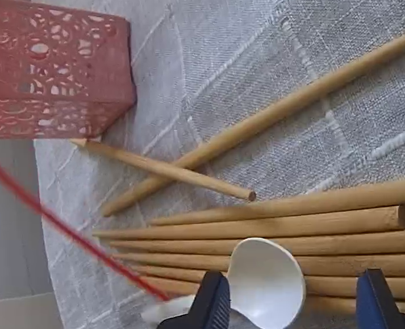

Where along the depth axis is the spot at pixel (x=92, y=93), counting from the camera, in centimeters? 22.4
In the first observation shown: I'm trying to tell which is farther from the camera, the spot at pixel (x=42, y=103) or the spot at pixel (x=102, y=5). spot at pixel (x=102, y=5)
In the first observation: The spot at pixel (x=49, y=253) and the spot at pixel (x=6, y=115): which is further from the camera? spot at pixel (x=49, y=253)
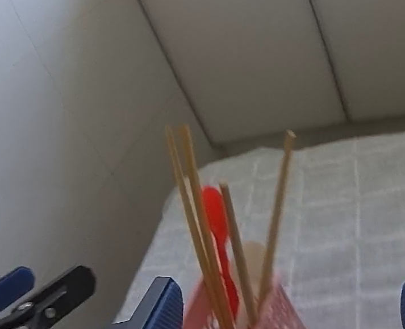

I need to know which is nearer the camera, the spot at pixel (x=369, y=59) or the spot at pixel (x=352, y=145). spot at pixel (x=352, y=145)
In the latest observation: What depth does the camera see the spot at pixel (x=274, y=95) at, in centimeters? 89.0
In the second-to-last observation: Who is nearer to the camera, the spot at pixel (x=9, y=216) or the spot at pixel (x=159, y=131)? spot at pixel (x=159, y=131)
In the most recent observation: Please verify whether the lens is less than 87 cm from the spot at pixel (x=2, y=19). yes
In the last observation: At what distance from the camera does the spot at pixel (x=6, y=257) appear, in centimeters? 53.5
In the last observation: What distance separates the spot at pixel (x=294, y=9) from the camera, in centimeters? 73.3
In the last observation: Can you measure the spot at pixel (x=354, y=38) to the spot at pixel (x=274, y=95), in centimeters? 23.5
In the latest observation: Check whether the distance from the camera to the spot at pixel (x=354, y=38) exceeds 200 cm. no
